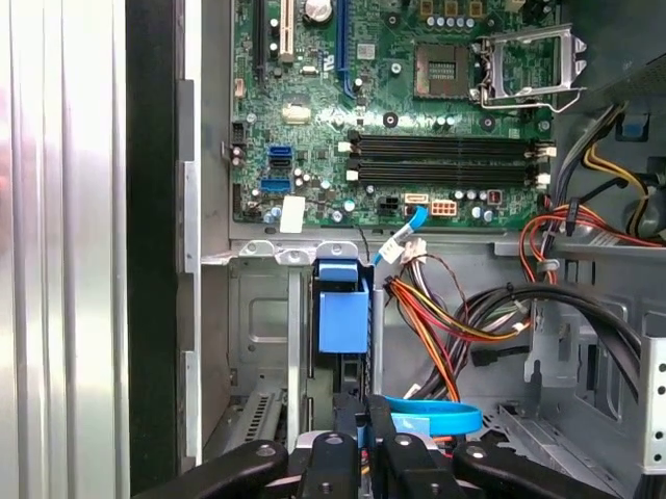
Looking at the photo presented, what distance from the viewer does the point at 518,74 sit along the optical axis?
315 millimetres

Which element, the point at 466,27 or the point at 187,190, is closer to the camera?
the point at 187,190

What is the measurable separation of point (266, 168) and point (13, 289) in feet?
0.761

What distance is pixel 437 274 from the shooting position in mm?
332

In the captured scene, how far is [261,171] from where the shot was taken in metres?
0.314

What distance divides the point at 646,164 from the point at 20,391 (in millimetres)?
548

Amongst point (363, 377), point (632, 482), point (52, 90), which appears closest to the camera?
point (363, 377)

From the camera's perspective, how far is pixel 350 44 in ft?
1.028

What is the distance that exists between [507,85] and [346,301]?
0.241 meters

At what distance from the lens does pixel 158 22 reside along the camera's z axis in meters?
0.154

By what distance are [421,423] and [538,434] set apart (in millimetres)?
196

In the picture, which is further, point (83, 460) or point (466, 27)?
point (83, 460)

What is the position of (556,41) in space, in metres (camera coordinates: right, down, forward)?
(0.166, -0.159, 0.303)

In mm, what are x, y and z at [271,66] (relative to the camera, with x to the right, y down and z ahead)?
(-47, -144, 311)

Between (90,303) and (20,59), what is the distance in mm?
201

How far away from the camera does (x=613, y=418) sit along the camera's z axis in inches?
9.81

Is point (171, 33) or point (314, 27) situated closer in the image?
point (171, 33)

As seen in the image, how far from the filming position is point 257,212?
305 mm

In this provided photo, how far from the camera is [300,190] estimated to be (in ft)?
1.034

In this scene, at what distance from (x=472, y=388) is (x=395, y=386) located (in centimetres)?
6.6

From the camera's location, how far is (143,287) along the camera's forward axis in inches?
6.30

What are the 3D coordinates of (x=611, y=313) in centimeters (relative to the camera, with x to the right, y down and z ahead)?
(15.9, 3.3, 23.3)

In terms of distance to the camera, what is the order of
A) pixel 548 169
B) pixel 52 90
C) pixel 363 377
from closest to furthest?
1. pixel 363 377
2. pixel 548 169
3. pixel 52 90
